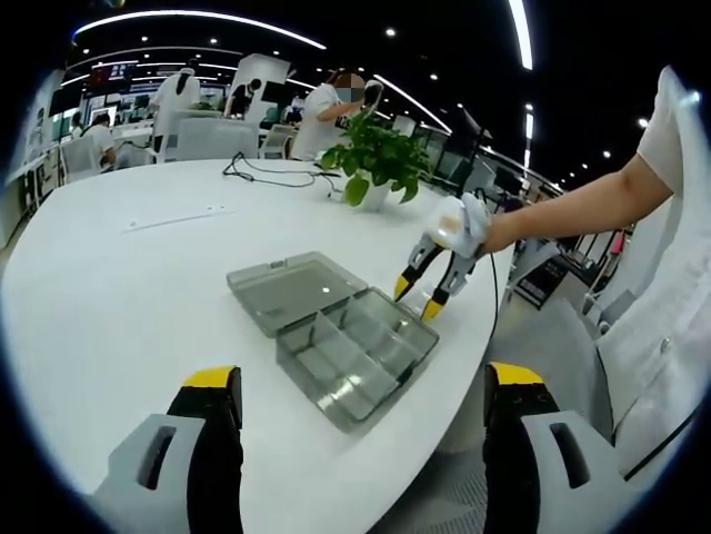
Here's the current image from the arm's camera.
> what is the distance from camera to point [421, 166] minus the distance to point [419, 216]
-263 mm
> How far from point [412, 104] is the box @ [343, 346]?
5861 mm
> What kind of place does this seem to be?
It looks like an open office or workspace with desks and chairs.
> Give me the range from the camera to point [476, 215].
244 mm
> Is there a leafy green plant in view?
Yes, there is.
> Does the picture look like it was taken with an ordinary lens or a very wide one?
A very wide, fisheye-like lens
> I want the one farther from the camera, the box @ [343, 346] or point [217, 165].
point [217, 165]
